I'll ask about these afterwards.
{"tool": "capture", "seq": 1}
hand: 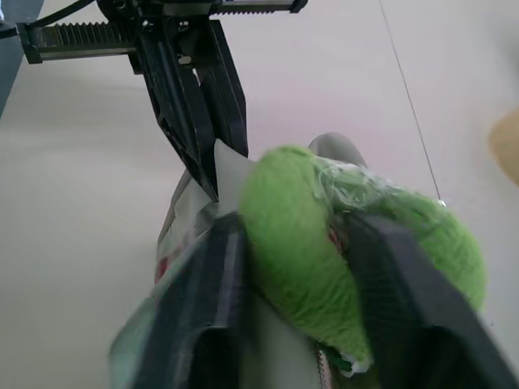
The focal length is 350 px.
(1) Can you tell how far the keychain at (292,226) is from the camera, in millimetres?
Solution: 90
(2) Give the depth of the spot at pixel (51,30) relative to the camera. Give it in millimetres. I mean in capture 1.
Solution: 136
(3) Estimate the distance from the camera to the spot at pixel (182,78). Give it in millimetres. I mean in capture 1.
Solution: 136
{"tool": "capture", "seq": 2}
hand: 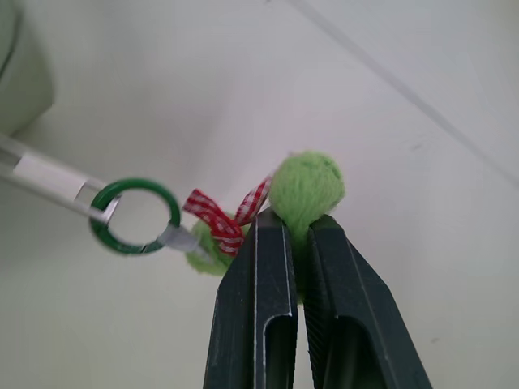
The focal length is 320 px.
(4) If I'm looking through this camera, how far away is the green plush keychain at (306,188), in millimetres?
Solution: 83
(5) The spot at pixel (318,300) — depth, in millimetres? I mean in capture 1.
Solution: 86
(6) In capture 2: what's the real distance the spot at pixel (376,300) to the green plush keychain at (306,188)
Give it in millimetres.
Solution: 32
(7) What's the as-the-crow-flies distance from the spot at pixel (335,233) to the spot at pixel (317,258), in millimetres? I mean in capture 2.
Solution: 10
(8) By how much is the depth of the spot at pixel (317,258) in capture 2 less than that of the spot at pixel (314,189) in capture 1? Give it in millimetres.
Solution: 20
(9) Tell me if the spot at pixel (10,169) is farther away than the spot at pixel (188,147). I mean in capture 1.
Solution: yes
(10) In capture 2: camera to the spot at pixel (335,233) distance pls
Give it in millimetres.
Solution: 76
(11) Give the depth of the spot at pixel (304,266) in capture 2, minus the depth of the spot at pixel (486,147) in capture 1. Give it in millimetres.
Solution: -351
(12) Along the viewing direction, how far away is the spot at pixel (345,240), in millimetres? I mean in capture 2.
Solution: 74
